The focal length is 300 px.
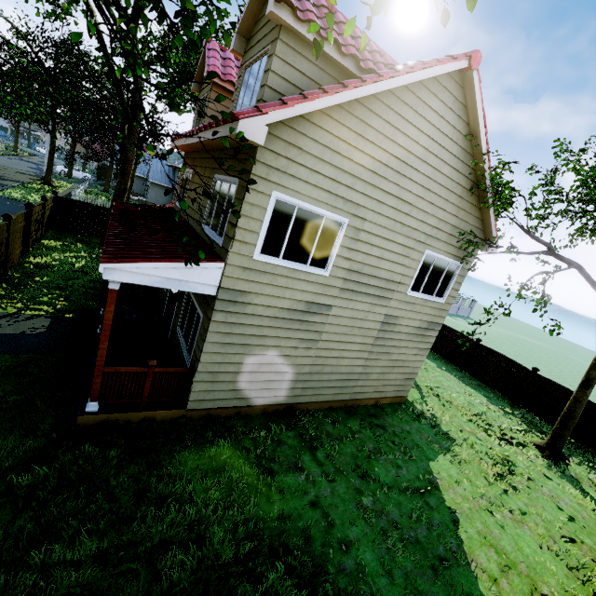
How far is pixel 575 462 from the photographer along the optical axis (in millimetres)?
11203

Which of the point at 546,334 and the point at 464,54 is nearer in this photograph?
the point at 464,54

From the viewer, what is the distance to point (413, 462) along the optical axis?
8086 mm

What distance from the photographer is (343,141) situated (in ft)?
19.9

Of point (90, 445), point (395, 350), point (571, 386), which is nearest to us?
point (90, 445)

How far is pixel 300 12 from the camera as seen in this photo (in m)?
5.19

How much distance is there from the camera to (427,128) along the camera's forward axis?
22.6 feet

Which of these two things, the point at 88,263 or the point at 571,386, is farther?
the point at 571,386

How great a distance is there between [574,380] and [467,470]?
24.4 m

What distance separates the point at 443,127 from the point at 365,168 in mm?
2406

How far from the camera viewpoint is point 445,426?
10.5 meters

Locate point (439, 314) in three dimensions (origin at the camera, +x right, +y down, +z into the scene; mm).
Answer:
(4753, 549, 10039)

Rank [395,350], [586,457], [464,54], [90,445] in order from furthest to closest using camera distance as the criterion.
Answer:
[586,457], [395,350], [464,54], [90,445]

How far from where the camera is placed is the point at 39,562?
3682mm

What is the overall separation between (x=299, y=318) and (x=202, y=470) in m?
3.70

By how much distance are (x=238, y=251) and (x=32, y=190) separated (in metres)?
31.3

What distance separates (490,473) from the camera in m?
8.57

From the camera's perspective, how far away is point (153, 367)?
20.2 feet

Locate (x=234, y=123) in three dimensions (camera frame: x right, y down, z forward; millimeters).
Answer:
(-1071, -2932, 5004)

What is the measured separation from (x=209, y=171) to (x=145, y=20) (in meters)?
4.02

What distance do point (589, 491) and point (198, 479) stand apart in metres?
12.3

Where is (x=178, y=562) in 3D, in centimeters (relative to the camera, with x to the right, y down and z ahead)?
(-170, 374, 423)
